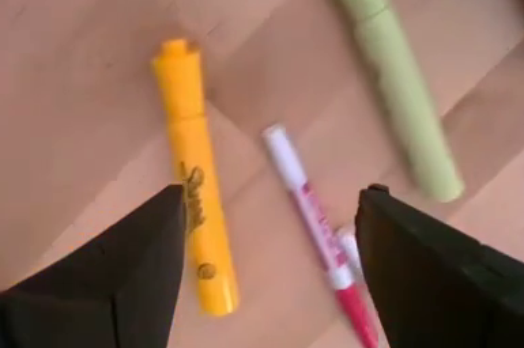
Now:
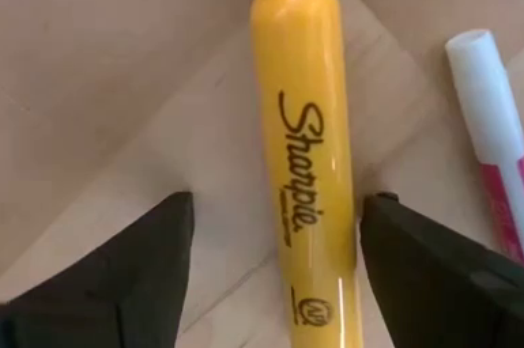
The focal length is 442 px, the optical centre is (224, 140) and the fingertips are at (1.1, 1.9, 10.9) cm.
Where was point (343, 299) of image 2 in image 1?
[223, 262]
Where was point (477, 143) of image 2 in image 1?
[283, 179]
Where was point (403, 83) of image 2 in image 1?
[246, 150]
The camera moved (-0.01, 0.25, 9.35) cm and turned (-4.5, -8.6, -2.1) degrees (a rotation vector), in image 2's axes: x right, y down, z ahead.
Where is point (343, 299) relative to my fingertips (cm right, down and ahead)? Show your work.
Same point in image 1: (223, 262)
Lens distortion: small
Corrected for the turn = (223, 262) rotated by (4.5, 8.6, 2.1) degrees = (285, 227)
Parallax in y = 227 - 299 = -72 px
Pixels from centre = 227 - 140 = 87 px
Depth = (focal length * move down - pixels from centre * move ahead) / parallax = (442 * 0.25 - 87 * 9.35) / (-72) = (110.5 - 813.45) / (-72) = -702.95 / (-72) = 9.8 cm
Right of the camera = (x - centre x) * depth / focal length = (343 - 224) * 9.8 / 442 = 2.6 cm
Down from the camera = (y - centre y) * depth / focal length = (299 - 140) * 9.8 / 442 = 3.5 cm
Offset = (right, down, depth) - fingertips = (2.6, 3.5, 9.8) - (1.1, 1.9, 10.9) = (1.5, 1.6, -1.1) cm
Would the fingertips close on that exact spot? maybe
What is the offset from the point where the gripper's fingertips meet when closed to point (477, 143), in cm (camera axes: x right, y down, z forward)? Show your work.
Same point in image 1: (283, 179)
Lens distortion: small
Corrected for the turn = (283, 179) rotated by (4.5, 8.6, 2.1) degrees = (351, 148)
Parallax in x = 351 - 477 = -126 px
Pixels from centre = 351 - 224 = 127 px
Depth = (focal length * move right - pixels from centre * move ahead) / parallax = (442 * (-0.01) - 127 * 9.35) / (-126) = (-4.42 - 1187.45) / (-126) = -1191.87 / (-126) = 9.5 cm
Right of the camera = (x - centre x) * depth / focal length = (477 - 224) * 9.5 / 442 = 5.4 cm
Down from the camera = (y - centre y) * depth / focal length = (143 - 140) * 9.5 / 442 = 0.1 cm
Offset = (right, down, depth) - fingertips = (5.4, 0.1, 9.5) - (1.1, 1.9, 10.9) = (4.3, -1.8, -1.4) cm
Would the fingertips close on that exact spot? no
